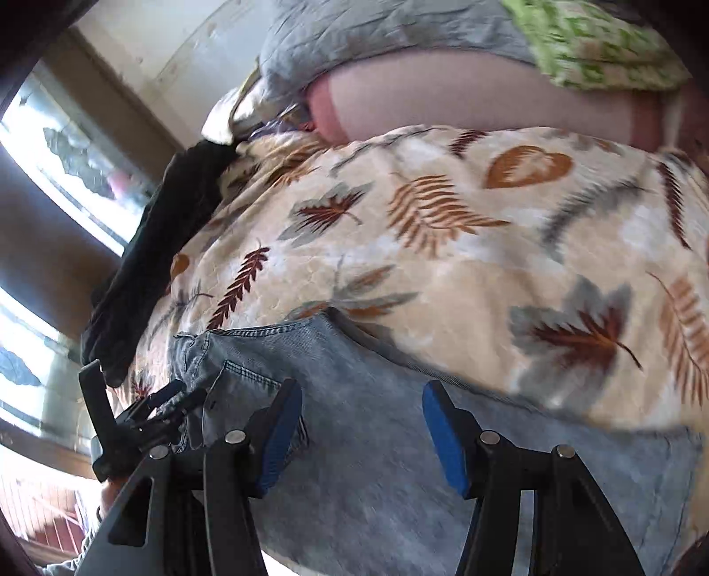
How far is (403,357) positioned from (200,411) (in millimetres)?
235

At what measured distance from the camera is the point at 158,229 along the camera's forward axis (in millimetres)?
486

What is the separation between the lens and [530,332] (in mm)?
204

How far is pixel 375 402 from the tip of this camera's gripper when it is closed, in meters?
0.109

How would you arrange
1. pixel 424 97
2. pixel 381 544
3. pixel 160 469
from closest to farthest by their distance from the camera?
pixel 160 469 < pixel 381 544 < pixel 424 97

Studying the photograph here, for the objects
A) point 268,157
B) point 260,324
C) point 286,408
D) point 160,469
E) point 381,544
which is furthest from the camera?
point 268,157

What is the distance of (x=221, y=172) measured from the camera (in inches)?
25.44

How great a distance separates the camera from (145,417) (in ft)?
0.795

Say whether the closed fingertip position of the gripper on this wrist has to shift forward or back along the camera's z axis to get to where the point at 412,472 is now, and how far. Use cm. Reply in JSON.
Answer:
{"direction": "forward", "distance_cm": 5.9}

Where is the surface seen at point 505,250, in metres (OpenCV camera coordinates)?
(0.143, -0.061, 0.235)

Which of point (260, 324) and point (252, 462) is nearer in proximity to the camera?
point (252, 462)

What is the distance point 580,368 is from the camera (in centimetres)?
17.1

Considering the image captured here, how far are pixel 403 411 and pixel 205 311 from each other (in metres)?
0.349

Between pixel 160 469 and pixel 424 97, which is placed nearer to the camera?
pixel 160 469

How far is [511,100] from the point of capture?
310 mm

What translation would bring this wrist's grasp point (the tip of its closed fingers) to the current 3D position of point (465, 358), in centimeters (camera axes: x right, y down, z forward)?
(9.1, 0.3, 9.2)

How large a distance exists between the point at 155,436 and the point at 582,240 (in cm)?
47.9

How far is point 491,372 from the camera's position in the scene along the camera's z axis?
206 mm

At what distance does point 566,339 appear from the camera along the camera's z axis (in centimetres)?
18.8

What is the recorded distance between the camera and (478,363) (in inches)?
8.43

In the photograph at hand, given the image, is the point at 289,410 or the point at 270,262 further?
the point at 270,262

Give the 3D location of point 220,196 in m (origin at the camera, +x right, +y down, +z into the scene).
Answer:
(-0.362, -0.304, 0.600)

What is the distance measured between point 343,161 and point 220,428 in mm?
471

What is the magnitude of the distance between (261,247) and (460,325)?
0.331m

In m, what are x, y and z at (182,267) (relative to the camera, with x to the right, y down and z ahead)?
(-0.370, -0.094, 0.482)

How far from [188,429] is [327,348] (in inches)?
7.93

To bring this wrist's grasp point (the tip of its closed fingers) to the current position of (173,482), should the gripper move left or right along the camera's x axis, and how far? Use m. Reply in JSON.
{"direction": "left", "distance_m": 0.054}
